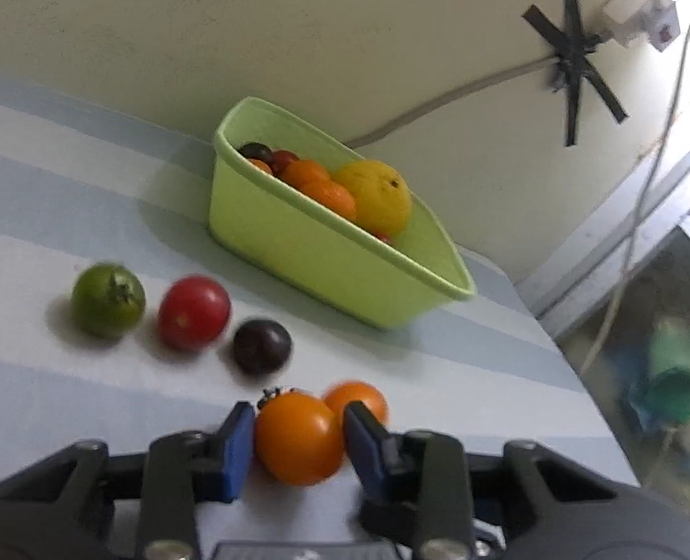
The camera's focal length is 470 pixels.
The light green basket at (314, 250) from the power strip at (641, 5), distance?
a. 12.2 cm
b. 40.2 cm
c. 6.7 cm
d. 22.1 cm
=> b
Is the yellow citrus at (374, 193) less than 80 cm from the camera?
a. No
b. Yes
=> b
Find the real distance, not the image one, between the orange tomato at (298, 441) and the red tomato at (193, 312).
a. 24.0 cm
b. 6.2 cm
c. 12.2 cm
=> b
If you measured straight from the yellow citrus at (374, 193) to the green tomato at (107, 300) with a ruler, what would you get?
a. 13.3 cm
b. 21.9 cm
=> b
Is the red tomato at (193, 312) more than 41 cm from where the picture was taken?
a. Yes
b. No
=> b
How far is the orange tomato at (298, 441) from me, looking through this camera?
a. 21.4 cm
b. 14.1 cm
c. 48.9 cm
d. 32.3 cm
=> b
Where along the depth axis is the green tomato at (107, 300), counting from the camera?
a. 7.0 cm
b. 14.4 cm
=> b
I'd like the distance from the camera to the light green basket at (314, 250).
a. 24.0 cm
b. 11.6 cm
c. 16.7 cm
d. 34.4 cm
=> a
